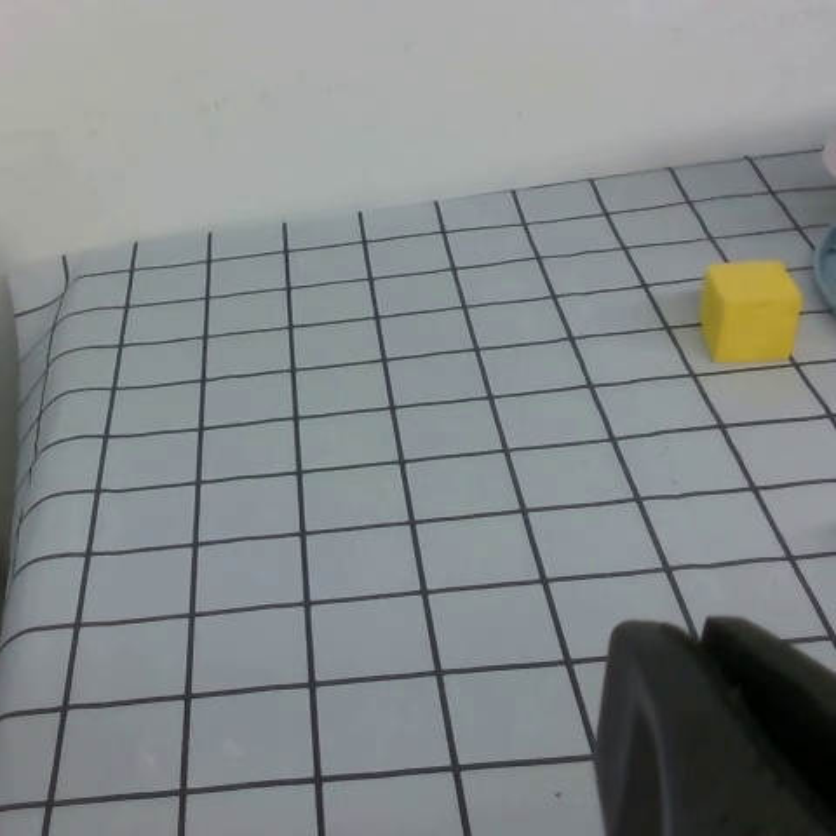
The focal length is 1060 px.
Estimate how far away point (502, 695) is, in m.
0.42
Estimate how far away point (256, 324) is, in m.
0.65
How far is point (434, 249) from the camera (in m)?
0.70
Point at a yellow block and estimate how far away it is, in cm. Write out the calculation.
Position in the image: (749, 296)
Endpoints: (750, 262), (750, 361)
Span in the image = 361 - 262 = 99 px
Physical span ≈ 5.3 cm
Depth = focal length * physical span / span in the image = 1060 * 5.3 / 99 = 56.7 cm
